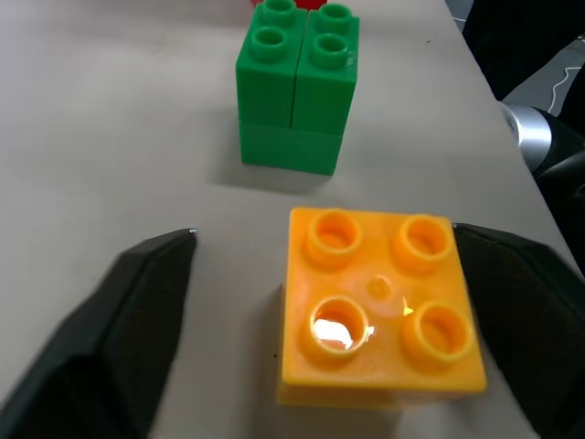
Q1. What is the distance between the camera and the surface at column 272, row 121?
A1. approx. 103 mm

Q2. How far is the surface at column 241, row 139 from me, looking through this camera?
A2. approx. 109 mm

Q3. Which one is closer to the lens, the surface at column 513, row 298 or the surface at column 260, row 121, in this image?
A3. the surface at column 513, row 298

Q4. I want to know how far the surface at column 291, row 244 is from the camera.
A4. approx. 72 mm

